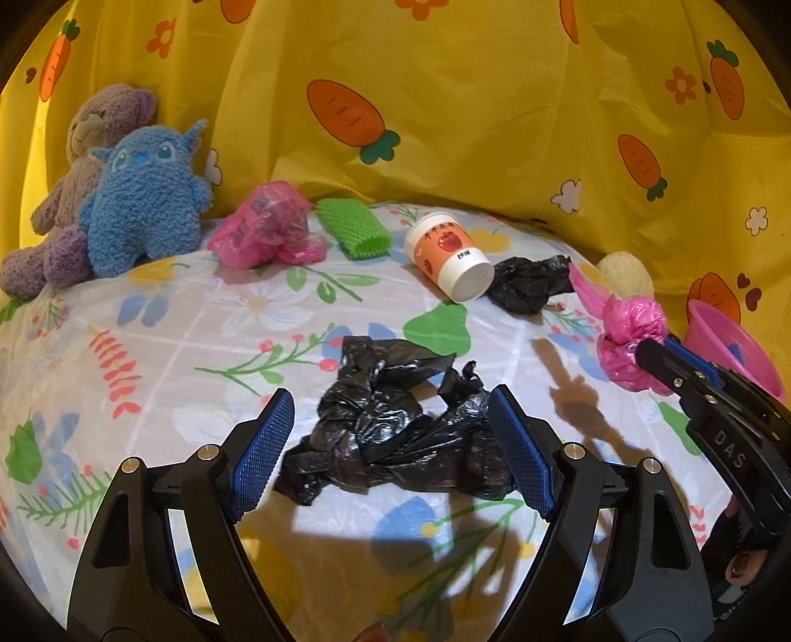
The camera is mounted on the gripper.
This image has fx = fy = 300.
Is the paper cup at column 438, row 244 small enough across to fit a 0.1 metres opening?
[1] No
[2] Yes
[2] Yes

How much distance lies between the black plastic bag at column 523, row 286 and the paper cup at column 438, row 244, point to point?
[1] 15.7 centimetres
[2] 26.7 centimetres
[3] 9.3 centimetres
[3] 9.3 centimetres

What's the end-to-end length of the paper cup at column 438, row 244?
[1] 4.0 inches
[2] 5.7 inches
[1] 4.0 inches

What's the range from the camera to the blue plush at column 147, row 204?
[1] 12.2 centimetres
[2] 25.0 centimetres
[2] 25.0 centimetres

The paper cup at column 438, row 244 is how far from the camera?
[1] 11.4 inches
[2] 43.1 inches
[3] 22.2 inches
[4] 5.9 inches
[1] 11.4 inches

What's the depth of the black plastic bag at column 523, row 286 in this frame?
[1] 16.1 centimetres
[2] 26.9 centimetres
[2] 26.9 centimetres

